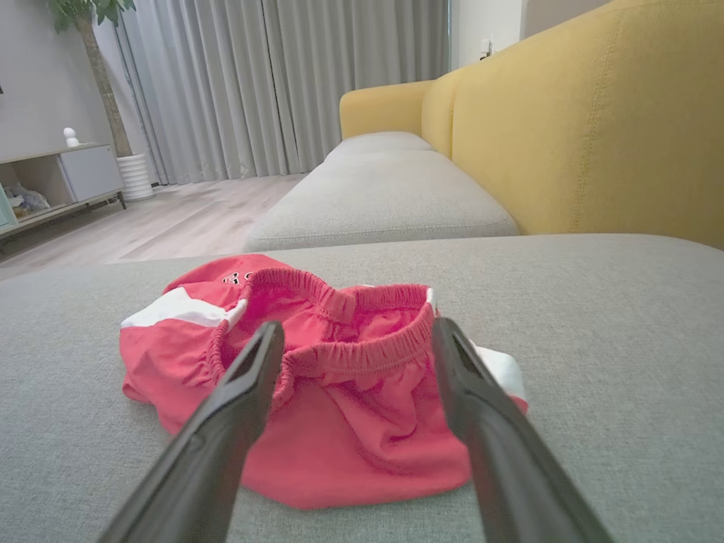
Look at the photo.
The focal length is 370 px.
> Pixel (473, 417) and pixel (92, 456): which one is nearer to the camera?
pixel (473, 417)
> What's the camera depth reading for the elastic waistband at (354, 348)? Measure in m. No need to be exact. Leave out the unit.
0.18
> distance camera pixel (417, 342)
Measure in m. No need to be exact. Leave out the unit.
0.19
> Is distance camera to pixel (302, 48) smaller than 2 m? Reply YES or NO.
NO.
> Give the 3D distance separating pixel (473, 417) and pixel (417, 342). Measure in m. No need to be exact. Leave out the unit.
0.11
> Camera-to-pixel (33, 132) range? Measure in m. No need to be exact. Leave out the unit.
2.51
